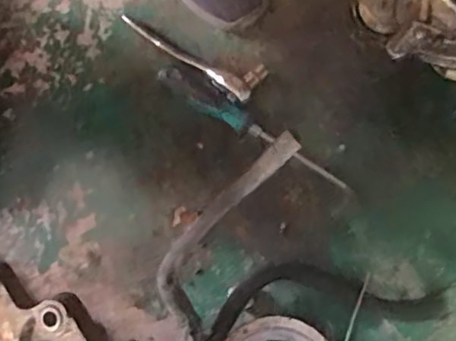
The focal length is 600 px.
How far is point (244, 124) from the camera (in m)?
0.589
